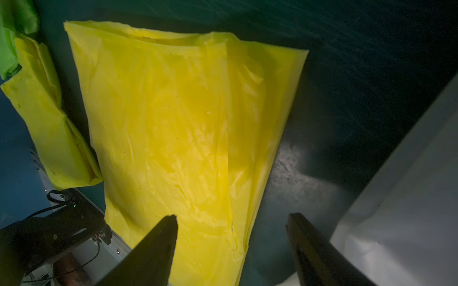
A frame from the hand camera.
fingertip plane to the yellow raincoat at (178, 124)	6 cm
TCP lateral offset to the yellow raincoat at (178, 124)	4 cm to the left
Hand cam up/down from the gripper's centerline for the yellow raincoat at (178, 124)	up
